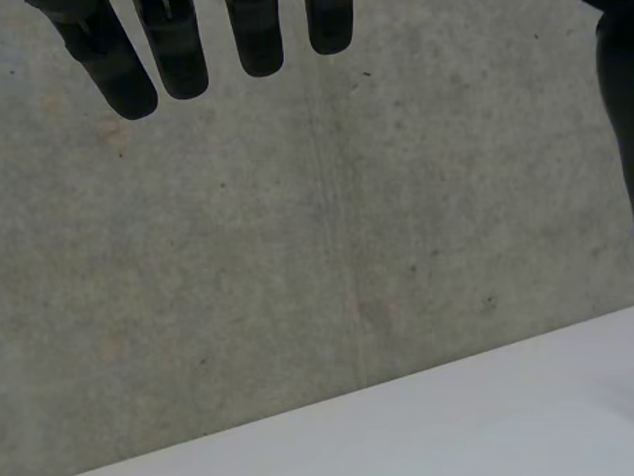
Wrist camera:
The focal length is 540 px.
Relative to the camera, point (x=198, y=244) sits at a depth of 68.3cm.
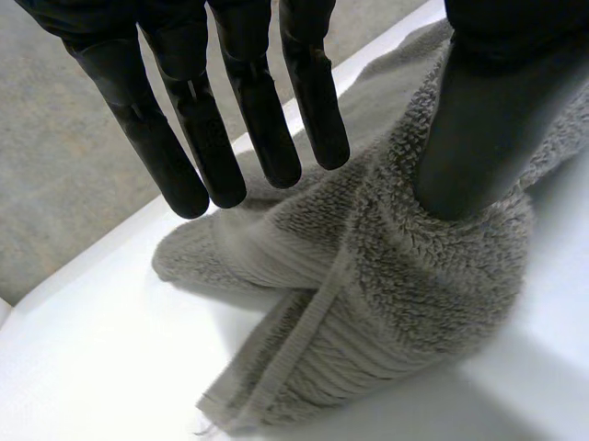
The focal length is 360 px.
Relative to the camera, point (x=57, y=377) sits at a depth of 34.8cm.
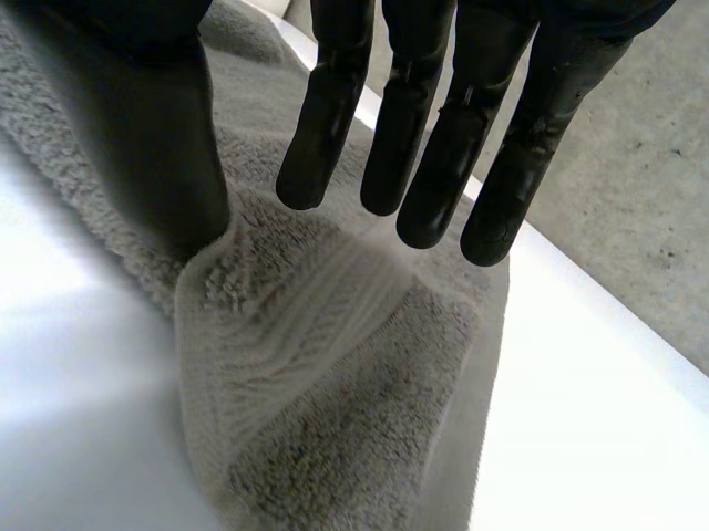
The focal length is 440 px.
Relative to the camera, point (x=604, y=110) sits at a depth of 53.8cm.
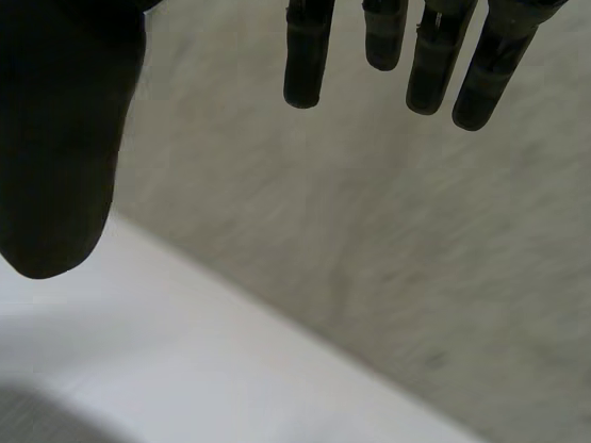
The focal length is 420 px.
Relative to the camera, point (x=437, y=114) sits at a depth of 62.0cm.
